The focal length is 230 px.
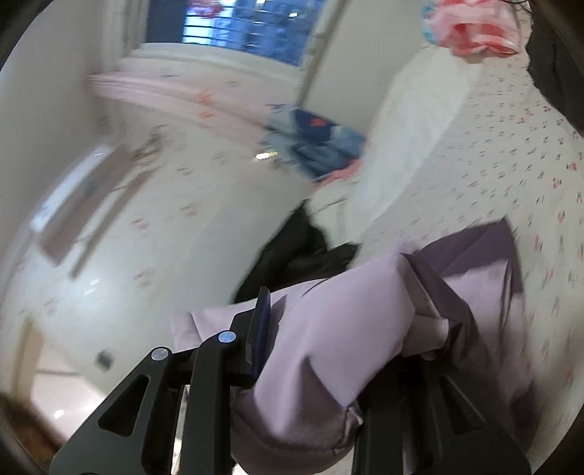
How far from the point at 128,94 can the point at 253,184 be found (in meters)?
1.138

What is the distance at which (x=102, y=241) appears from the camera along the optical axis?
1.032m

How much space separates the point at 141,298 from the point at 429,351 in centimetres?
130.8

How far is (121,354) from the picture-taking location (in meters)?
0.823

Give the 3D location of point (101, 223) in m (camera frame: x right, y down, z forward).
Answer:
(-1.227, -0.095, 1.072)

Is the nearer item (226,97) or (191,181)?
(226,97)

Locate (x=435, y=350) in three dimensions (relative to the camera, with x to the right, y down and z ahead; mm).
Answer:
(53, 41, 61)

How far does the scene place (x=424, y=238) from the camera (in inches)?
16.90

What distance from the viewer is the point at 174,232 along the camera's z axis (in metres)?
1.222

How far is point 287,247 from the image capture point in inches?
36.04

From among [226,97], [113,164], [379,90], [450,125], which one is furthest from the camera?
[113,164]

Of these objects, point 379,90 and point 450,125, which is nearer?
point 450,125

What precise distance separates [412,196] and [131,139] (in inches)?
75.12

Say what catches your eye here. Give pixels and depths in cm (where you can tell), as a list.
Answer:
- black jacket [292,256]: 91.5 cm
- sheet [511,154]

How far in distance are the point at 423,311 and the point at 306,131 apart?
0.999m

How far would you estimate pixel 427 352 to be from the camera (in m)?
0.062

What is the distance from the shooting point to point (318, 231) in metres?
0.995

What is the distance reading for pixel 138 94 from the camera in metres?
0.948
